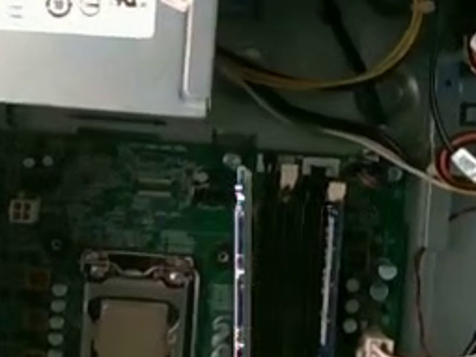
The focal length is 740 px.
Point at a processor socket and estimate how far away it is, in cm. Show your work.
Position in the image: (140, 296)
Endpoints: (83, 325), (191, 330)
Apparent span = √((191 - 83)² + (330 - 325)²) = 108 px
Actual span ≈ 4.8 cm
Distance = focal length · actual span / apparent span = 740 · 4.8 / 108 = 32.9 cm
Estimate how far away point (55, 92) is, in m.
0.192
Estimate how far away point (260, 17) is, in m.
0.344
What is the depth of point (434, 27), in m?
0.339
